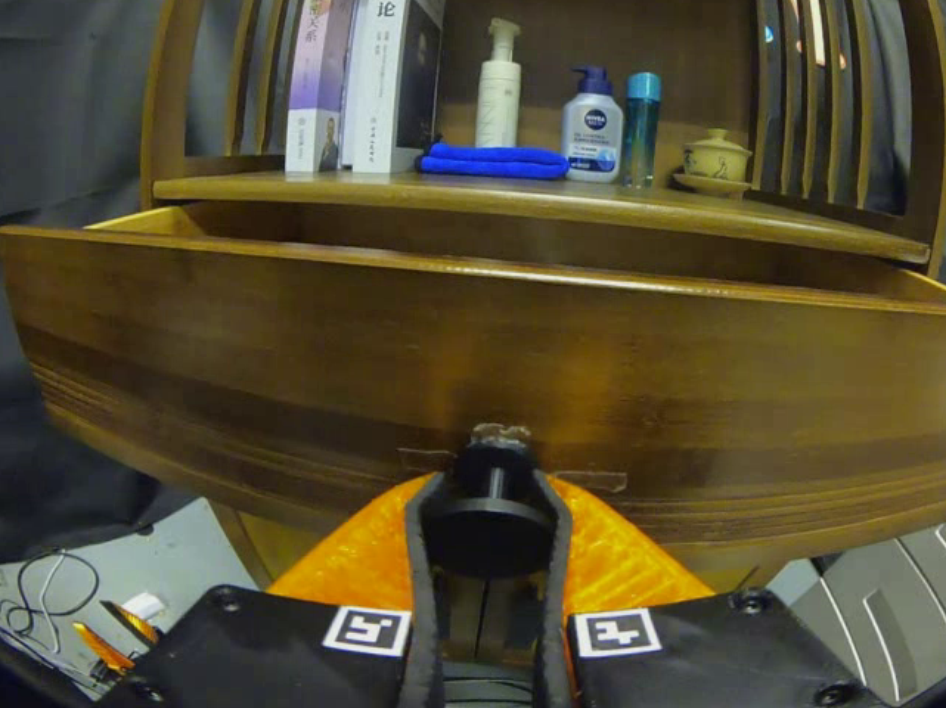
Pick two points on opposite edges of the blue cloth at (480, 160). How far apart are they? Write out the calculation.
Real span ≈ 13.1 cm
Opposite edges: (424, 157), (567, 165)
Span in the image = √((567 − 424)² + (165 − 157)²) = 143 px
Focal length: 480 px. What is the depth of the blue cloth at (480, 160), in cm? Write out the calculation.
Depth = focal length × real span ÷ span in the image = 480 × 13.1 ÷ 143 = 44.0 cm
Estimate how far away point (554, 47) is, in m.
0.53
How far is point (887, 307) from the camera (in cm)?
12.7
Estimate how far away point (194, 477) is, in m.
0.16
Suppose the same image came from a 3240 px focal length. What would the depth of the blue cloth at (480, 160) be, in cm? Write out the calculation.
Depth = focal length × real span ÷ span in the image = 3240 × 13.1 ÷ 143 = 296.8 cm
